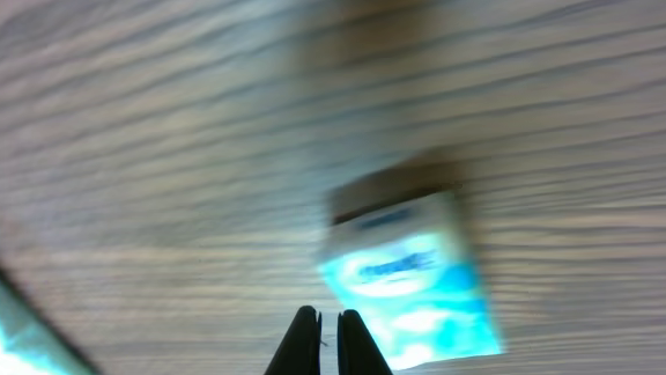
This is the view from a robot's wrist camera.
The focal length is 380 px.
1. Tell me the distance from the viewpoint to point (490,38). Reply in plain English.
In camera coordinates, point (490,38) has a depth of 12cm.
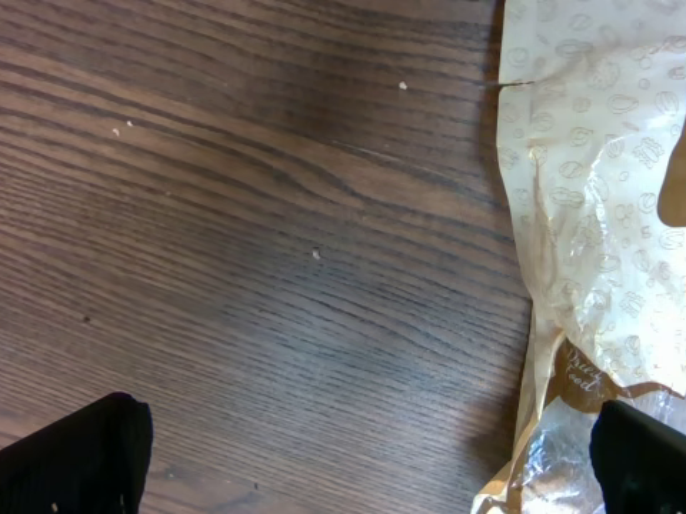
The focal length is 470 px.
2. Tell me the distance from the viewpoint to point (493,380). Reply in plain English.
In camera coordinates, point (493,380) has a depth of 17cm.
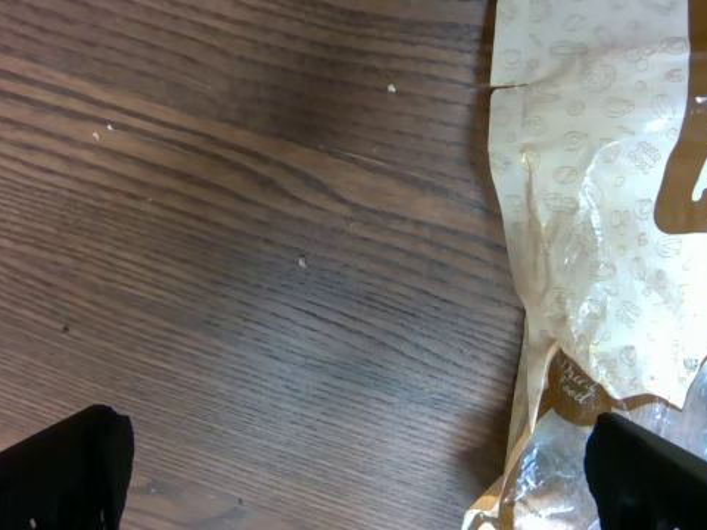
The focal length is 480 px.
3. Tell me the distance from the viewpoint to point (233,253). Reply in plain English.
In camera coordinates, point (233,253) has a depth of 17cm.
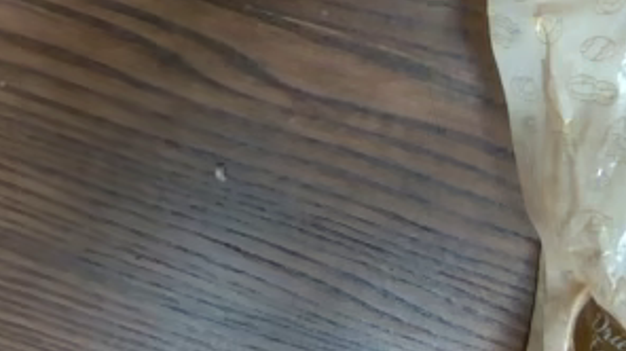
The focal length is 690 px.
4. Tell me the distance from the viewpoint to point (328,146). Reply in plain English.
In camera coordinates, point (328,146) has a depth of 16cm.
